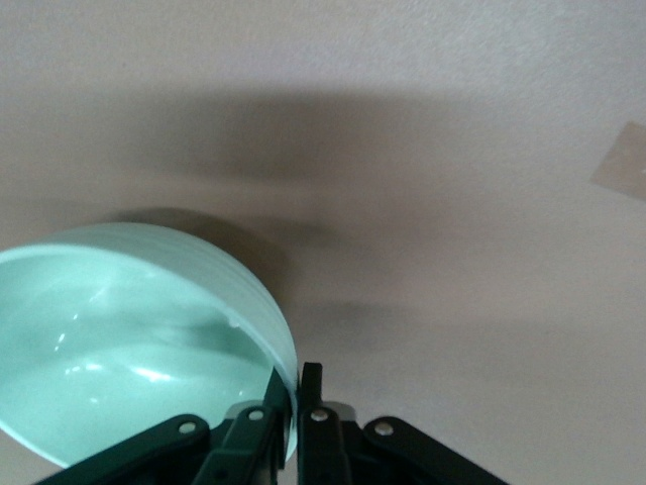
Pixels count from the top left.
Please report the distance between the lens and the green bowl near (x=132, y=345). The camera is 7.1 inches from the green bowl near (x=132, y=345).
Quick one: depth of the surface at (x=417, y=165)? 6.0 inches, roughly.
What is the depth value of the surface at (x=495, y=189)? Around 6.0 inches.
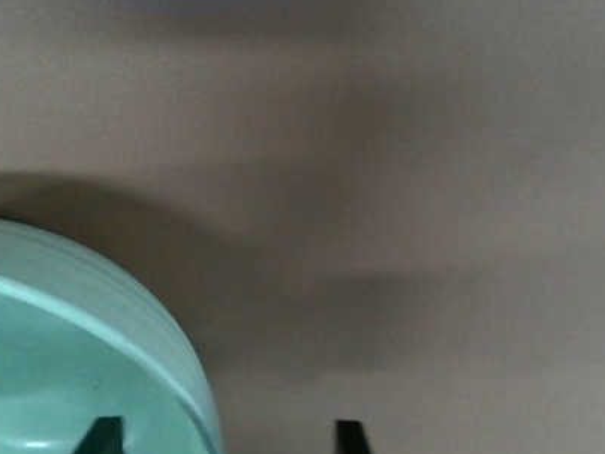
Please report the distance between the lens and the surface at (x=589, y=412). The camera is 8.5 inches from the surface at (x=589, y=412).
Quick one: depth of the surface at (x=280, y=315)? 7.2 inches, roughly.
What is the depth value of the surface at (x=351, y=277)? Around 7.0 inches.
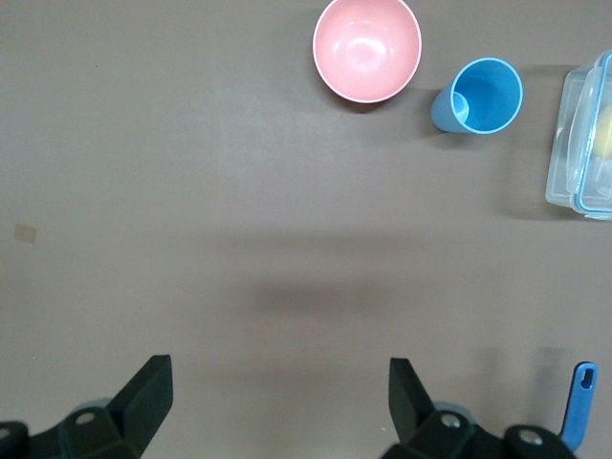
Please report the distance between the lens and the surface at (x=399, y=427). The camera is 5.1 inches from the surface at (x=399, y=427).
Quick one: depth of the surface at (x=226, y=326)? 22.1 inches, roughly.
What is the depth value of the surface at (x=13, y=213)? Around 20.7 inches.
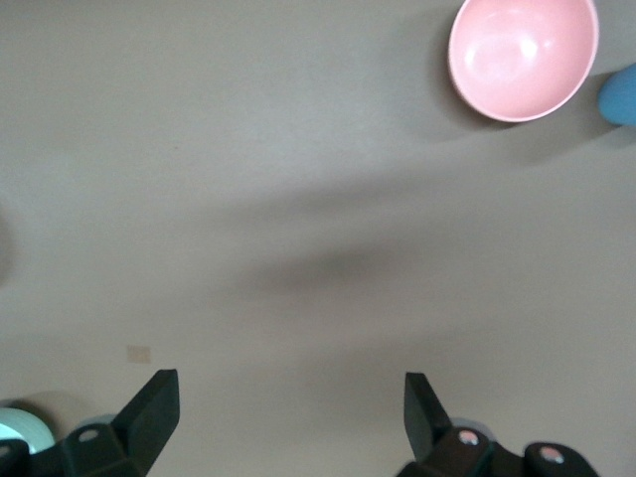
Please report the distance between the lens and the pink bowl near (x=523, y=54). The camera is 15.3 inches from the pink bowl near (x=523, y=54).
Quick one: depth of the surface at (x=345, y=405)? 19.4 inches, roughly.
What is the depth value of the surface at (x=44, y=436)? Around 19.2 inches.
